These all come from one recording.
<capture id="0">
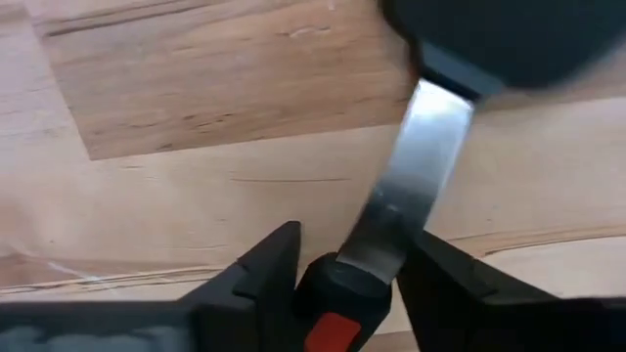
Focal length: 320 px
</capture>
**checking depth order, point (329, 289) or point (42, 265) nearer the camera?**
Point (329, 289) is the nearer one.

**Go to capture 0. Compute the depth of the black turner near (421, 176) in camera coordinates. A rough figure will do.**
That's 0.08 metres.

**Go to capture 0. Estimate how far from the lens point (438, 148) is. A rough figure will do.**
The depth is 0.08 metres.

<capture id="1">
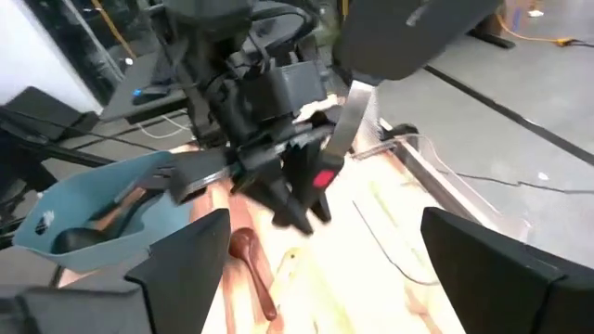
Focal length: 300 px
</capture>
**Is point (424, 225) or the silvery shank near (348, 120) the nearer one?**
Point (424, 225) is closer.

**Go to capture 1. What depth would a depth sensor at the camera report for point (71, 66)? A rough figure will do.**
Close to 3.03 metres.

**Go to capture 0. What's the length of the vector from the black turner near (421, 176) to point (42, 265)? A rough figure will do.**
Just about 0.14 metres.

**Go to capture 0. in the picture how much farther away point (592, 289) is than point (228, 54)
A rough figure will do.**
About 0.03 metres.

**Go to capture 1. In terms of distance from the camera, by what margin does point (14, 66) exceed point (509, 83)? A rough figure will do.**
By about 0.40 metres.

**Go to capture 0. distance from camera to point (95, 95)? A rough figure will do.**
Somewhere near 0.10 metres.

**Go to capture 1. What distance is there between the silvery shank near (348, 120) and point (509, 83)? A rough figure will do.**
Straight line: 2.75 metres.

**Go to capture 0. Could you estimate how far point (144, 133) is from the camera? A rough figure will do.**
Estimated at 0.10 metres.

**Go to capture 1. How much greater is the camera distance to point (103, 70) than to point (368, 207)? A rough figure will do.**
The gap is 2.66 metres.

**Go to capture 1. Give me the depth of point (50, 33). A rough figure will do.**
It's about 2.86 metres away.

